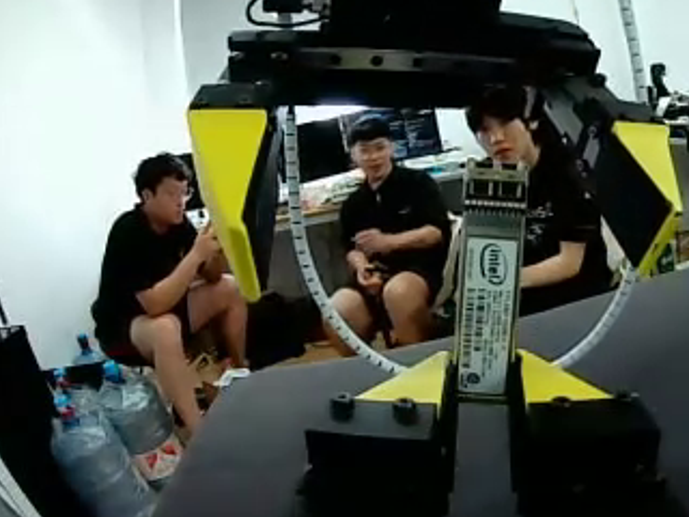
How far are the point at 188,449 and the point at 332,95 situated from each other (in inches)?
17.77

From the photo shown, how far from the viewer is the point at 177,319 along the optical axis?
170.5 cm

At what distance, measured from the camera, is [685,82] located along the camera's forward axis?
2.159 meters

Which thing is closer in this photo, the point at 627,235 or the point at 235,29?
the point at 627,235

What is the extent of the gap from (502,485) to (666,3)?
3.171 metres

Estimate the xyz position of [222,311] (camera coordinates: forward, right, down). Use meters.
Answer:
(2.024, -0.564, 0.248)

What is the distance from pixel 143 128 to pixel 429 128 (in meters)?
2.023

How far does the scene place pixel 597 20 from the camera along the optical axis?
222.9 cm

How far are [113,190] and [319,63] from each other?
9.516 feet

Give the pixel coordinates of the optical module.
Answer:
(487, 281)

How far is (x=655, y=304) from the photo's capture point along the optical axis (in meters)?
0.457

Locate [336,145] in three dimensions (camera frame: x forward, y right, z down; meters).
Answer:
(2.694, -0.058, -0.673)

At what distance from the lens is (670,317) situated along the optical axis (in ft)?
1.378

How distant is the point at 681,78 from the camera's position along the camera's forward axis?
7.079 ft

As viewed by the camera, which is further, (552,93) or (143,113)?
(143,113)

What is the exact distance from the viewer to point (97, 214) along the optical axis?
8.064 ft

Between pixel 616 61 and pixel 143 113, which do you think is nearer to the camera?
pixel 616 61

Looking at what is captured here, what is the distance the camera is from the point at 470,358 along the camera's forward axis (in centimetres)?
10.8
